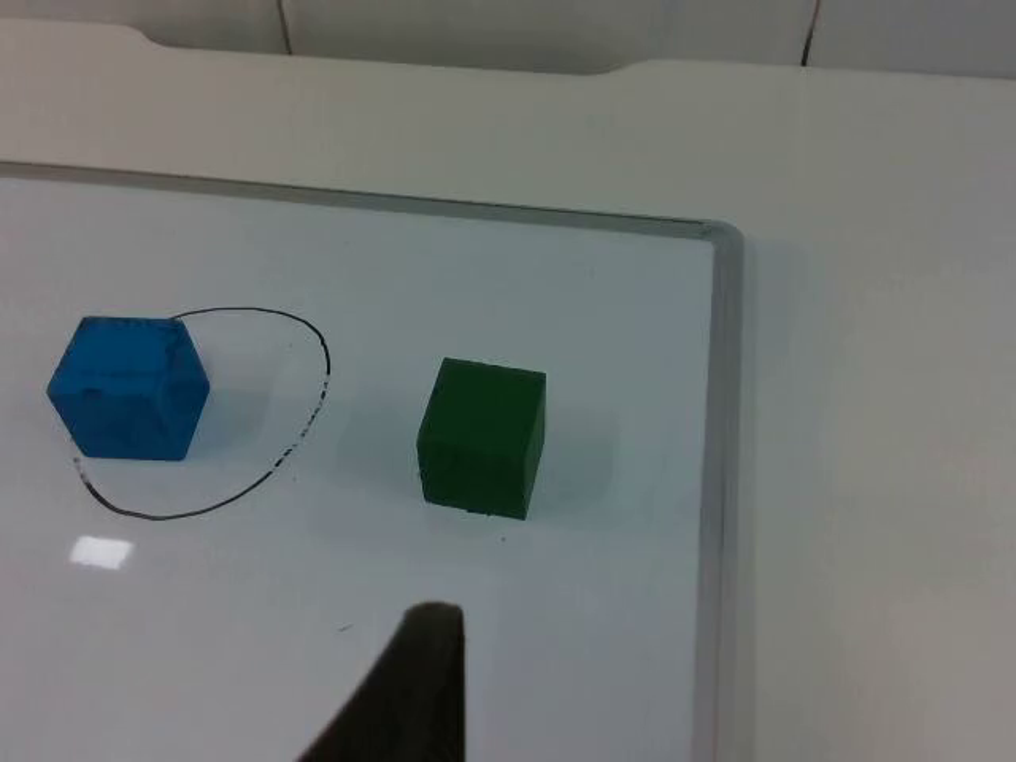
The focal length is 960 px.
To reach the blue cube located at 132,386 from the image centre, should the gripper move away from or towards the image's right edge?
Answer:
away from
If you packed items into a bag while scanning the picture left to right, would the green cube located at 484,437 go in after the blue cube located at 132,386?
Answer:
yes
